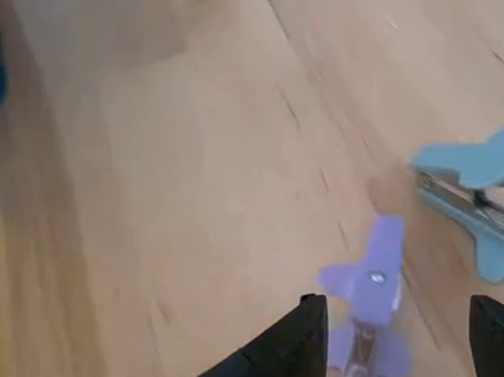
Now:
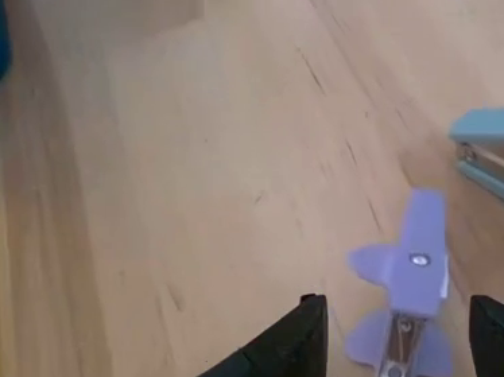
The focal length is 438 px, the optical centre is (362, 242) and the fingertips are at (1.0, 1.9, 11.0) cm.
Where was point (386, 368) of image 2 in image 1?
[350, 371]
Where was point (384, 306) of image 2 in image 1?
[347, 318]
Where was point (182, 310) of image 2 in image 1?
[171, 324]
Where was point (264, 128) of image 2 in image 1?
[245, 157]
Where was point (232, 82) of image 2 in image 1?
[216, 113]
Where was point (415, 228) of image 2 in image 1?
[377, 248]
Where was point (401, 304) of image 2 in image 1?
[360, 316]
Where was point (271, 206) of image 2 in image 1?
[250, 228]
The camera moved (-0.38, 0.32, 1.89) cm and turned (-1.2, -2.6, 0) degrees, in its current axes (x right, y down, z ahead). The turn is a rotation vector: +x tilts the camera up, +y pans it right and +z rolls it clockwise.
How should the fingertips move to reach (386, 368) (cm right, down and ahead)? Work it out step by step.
Same point in image 1: (350, 371)
Lens distortion: small
With the camera's turn undone = (350, 371) rotated by (1.2, 2.6, 0) degrees = (370, 361)
Shift in x = 370 - 386 = -16 px
Pixels from centre = 370 - 362 = 8 px
Depth = (focal length * move right - pixels from centre * move ahead) / shift = (438 * (-0.38) - 8 * 1.89) / (-16) = (-166.44 - 15.12) / (-16) = -181.56 / (-16) = 11.3 cm
Right of the camera = (x - centre x) * depth / focal length = (386 - 362) * 11.3 / 438 = 0.6 cm
Down from the camera = (y - centre y) * depth / focal length = (368 - 242) * 11.3 / 438 = 3.3 cm
Offset = (right, down, depth) - fingertips = (0.6, 3.3, 11.3) - (1.0, 1.9, 11.0) = (-0.4, 1.4, 0.3) cm
Is that point where the fingertips would close? maybe
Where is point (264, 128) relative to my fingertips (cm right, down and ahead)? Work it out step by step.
Same point in image 1: (245, 157)
Lens distortion: small
With the camera's turn undone = (245, 157) rotated by (1.2, 2.6, 0) degrees = (266, 148)
Shift in y = 148 - 128 = 20 px
Pixels from centre = 148 - 242 = -94 px
Depth = (focal length * move down - pixels from centre * move ahead) / shift = (438 * 0.32 - (-94) * 1.89) / 20 = (140.16 - (-177.66)) / 20 = 317.82 / 20 = 15.9 cm
Right of the camera = (x - centre x) * depth / focal length = (264 - 362) * 15.9 / 438 = -3.6 cm
Down from the camera = (y - centre y) * depth / focal length = (128 - 242) * 15.9 / 438 = -4.1 cm
Offset = (right, down, depth) - fingertips = (-3.6, -4.1, 15.9) - (1.0, 1.9, 11.0) = (-4.6, -6.0, 4.9) cm
Is that point where the fingertips would close? no
